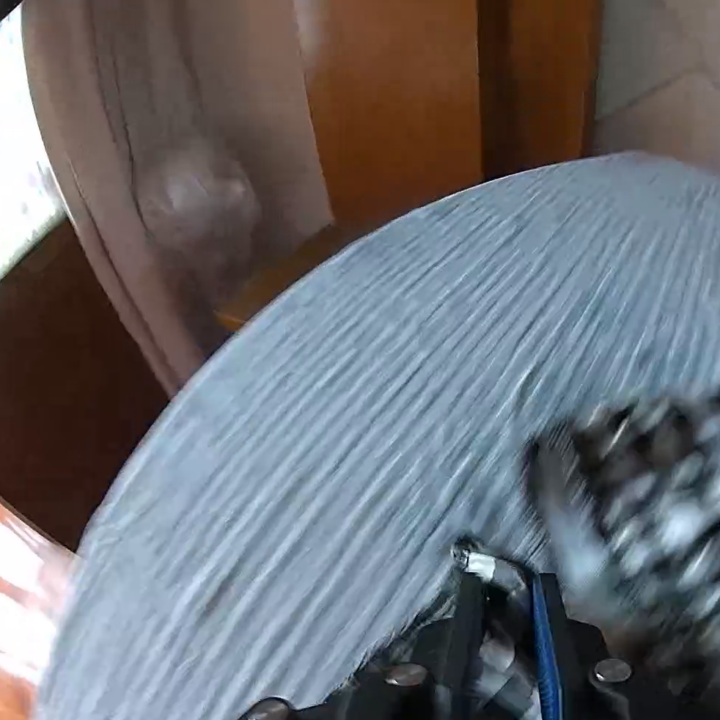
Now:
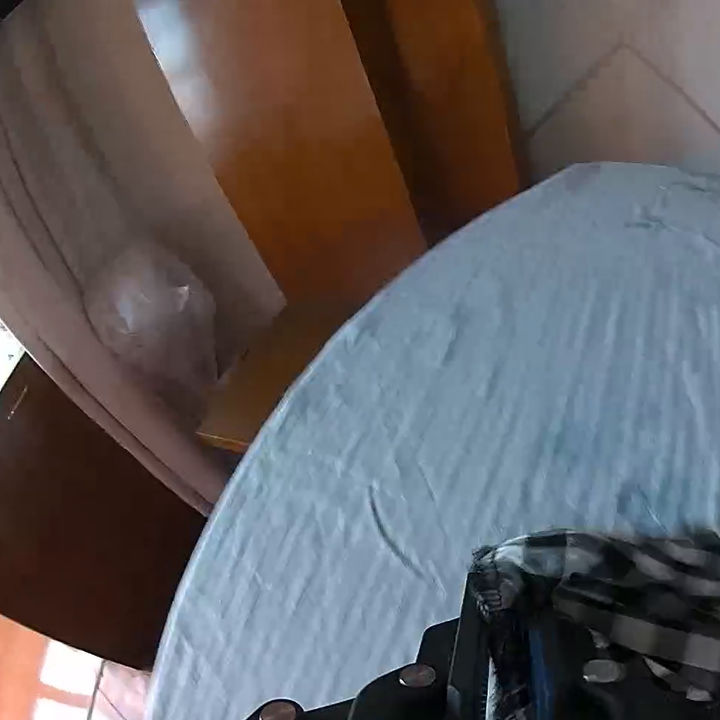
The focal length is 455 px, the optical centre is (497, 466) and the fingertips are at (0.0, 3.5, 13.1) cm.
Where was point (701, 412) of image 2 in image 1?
[715, 323]
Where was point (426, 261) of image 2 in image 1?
[494, 183]
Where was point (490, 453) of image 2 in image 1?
[534, 306]
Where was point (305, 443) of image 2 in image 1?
[366, 274]
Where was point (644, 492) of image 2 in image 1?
[659, 357]
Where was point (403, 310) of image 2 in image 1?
[472, 208]
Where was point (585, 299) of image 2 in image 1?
[627, 235]
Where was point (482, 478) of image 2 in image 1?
[524, 320]
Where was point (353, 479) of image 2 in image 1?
[407, 302]
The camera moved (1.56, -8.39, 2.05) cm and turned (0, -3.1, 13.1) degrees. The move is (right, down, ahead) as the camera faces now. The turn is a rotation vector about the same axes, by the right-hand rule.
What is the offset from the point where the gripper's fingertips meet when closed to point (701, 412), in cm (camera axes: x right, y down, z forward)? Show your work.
In image 1: (715, 323)
Lens distortion: too large to triangulate
Estimated depth ≈ 20.5 cm
Right of the camera ≈ 9.9 cm
Down from the camera ≈ -2.6 cm
Offset = (right, down, depth) - fingertips = (9.9, -2.6, 20.5) - (0.0, 3.5, 13.1) = (9.9, -6.1, 7.4) cm
Would closing now pinch that exact spot? no
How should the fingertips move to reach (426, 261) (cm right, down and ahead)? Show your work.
In image 1: (494, 183)
Lens distortion: too large to triangulate
Estimated depth ≈ 31.3 cm
Right of the camera ≈ -5.3 cm
Down from the camera ≈ -15.3 cm
Offset = (right, down, depth) - fingertips = (-5.3, -15.3, 31.3) - (0.0, 3.5, 13.1) = (-5.3, -18.8, 18.2) cm
Would closing now pinch that exact spot? no
